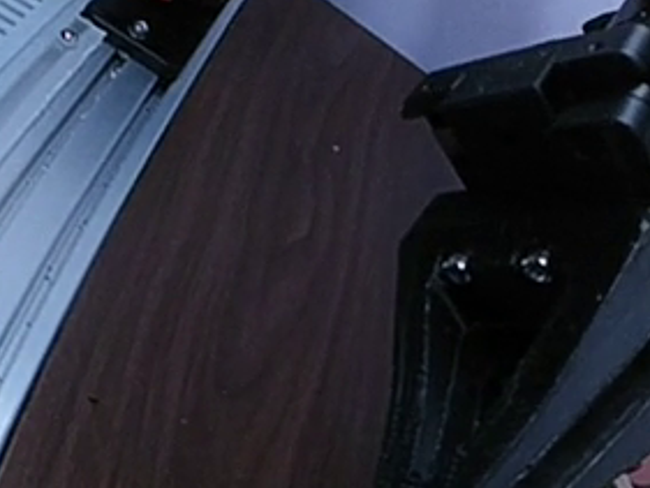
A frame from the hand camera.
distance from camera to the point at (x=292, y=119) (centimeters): 51
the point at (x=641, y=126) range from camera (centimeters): 14
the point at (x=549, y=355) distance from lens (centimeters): 14
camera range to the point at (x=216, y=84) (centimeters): 48
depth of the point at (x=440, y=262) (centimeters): 17
